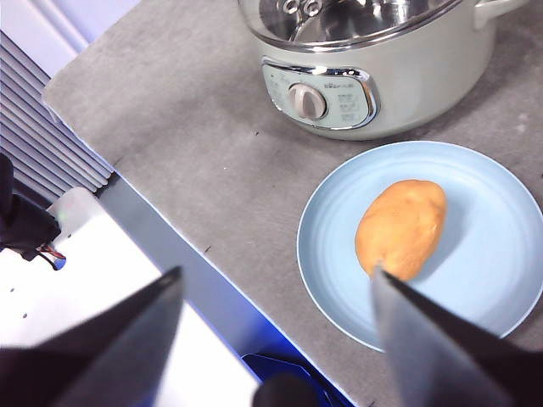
Question: Drag the potato horizontally toward the nearest side edge of the frame. Which of its sides is at the front, left or right?
Answer: right

Question: If the potato switched sides relative to the gripper, would it end up on the camera's left?
Answer: yes

Question: A card covers exactly one half of the image, right or left. Which half must it be if the part of the light-blue plate located at 484,273 is showing?
Answer: left

